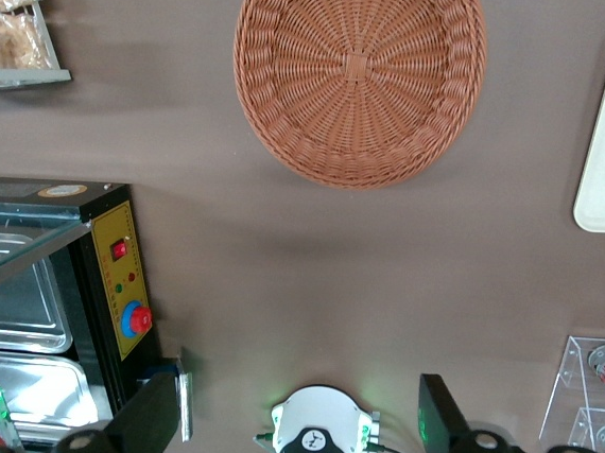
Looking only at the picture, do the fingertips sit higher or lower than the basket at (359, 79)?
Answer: Lower
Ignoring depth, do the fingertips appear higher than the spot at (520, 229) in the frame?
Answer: No
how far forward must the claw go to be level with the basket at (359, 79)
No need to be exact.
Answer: About 16 inches
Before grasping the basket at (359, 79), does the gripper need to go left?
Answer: No
